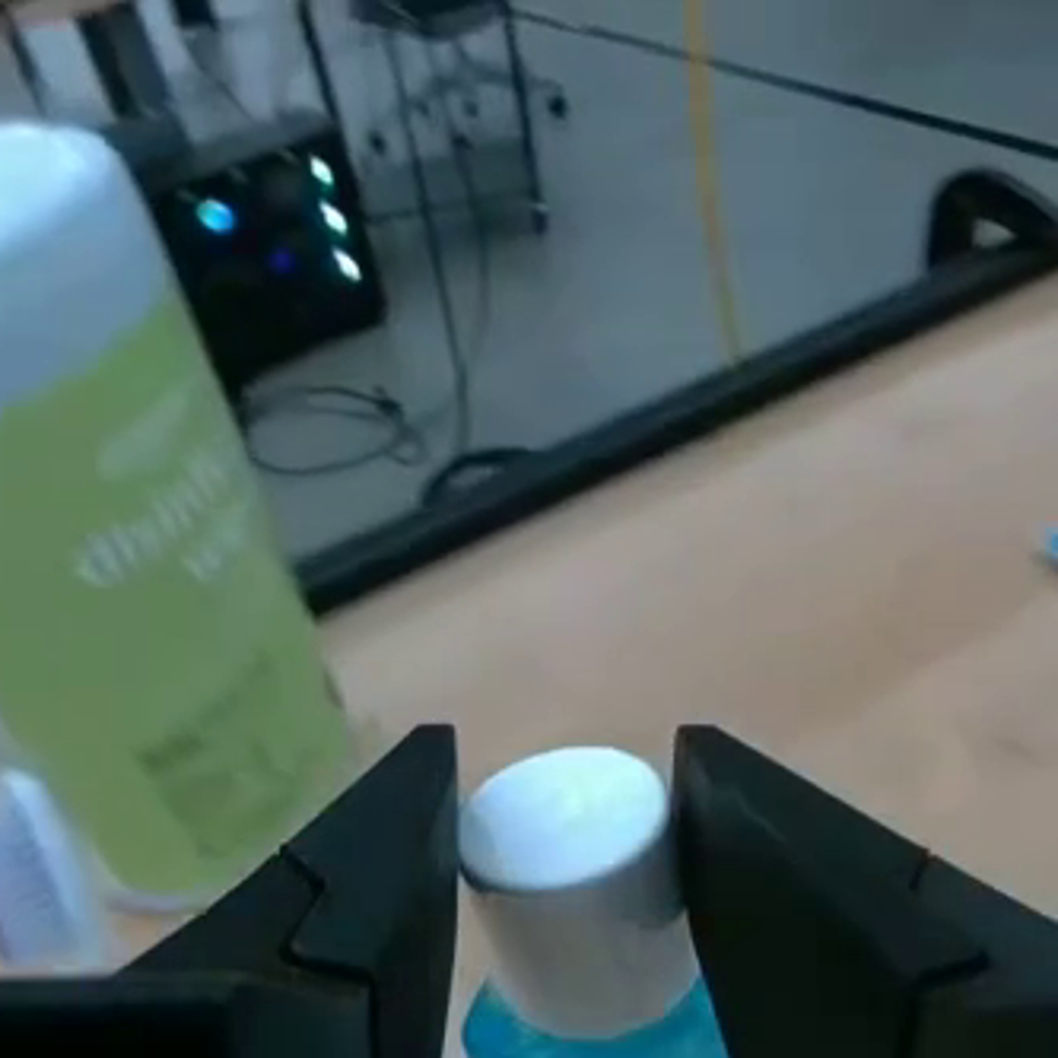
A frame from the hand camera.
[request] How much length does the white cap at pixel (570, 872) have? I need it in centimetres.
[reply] roughly 2.9 centimetres
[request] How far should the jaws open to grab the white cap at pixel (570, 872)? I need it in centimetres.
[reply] roughly 1.9 centimetres
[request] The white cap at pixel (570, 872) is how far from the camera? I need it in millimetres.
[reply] roughly 96 millimetres
